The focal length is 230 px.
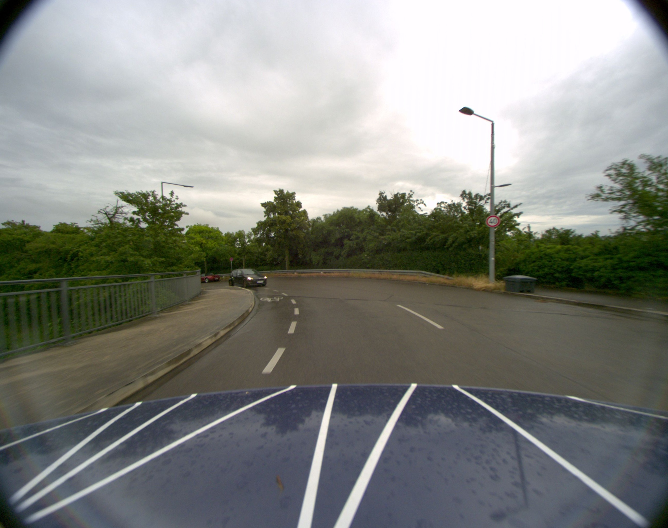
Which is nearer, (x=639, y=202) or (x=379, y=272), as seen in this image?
(x=639, y=202)

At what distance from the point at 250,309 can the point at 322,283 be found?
10700mm

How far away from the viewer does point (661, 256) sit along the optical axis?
27.0 ft

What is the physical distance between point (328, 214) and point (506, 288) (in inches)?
856

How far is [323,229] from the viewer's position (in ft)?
89.4

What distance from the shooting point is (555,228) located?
19761 mm

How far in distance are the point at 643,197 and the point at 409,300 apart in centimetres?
835

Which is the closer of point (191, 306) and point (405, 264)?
point (191, 306)

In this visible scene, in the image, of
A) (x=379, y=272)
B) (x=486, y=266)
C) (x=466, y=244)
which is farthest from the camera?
(x=379, y=272)

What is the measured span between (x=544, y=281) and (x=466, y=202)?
691cm

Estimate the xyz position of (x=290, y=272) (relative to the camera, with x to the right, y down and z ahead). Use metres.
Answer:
(-5.58, 0.76, 29.11)

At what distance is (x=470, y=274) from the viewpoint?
14.9 meters

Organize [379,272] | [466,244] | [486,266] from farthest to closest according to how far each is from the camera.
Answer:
[379,272] → [466,244] → [486,266]

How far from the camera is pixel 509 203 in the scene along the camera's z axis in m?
14.5

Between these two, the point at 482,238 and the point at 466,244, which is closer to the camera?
the point at 482,238

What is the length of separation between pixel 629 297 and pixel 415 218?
41.3ft

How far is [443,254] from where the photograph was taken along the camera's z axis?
17.1m

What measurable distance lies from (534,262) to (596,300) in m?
4.06

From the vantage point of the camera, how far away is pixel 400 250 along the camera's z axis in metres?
21.4

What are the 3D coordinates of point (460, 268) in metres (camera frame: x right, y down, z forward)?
(8.30, 0.14, 15.51)

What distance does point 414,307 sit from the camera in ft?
27.8

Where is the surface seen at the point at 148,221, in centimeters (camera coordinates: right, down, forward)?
(-983, -235, 1235)

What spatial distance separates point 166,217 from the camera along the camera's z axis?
12.3 m
